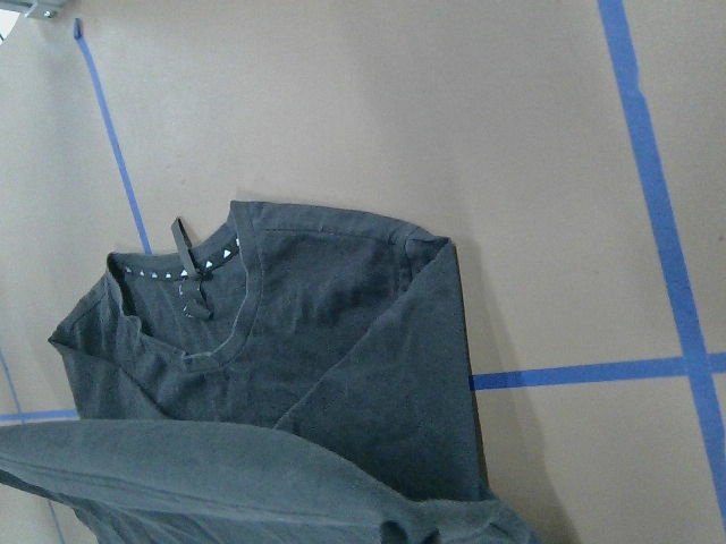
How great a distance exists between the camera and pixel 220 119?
390 millimetres

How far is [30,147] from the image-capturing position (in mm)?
553

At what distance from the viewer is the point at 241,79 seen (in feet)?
1.22

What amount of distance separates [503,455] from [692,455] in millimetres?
98

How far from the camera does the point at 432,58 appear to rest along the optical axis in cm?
29.0

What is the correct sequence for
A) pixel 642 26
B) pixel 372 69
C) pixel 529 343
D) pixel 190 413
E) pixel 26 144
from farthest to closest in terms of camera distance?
pixel 26 144 > pixel 190 413 > pixel 372 69 > pixel 529 343 > pixel 642 26

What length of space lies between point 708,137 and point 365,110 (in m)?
0.18

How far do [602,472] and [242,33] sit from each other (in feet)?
1.16

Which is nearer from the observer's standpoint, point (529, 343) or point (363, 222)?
point (529, 343)

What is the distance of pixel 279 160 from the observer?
0.37 m

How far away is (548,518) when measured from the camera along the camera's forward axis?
0.996 feet

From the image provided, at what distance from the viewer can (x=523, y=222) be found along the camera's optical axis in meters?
0.28

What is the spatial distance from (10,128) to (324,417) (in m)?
0.48

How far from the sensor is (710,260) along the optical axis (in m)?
0.24

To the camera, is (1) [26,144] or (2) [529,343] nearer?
(2) [529,343]

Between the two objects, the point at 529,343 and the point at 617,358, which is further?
the point at 529,343

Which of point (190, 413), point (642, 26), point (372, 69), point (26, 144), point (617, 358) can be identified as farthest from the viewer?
point (26, 144)

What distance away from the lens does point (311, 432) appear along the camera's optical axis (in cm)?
39.3

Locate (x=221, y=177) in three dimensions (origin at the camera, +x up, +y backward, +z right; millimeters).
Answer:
(71, -401, -109)

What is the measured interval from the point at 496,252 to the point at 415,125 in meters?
0.09

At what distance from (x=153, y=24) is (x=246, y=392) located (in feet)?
0.99

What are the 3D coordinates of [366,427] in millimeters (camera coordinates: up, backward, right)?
(-108, -360, 2)

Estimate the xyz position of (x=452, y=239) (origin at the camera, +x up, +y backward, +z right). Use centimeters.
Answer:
(1.8, -30.5, 5.1)
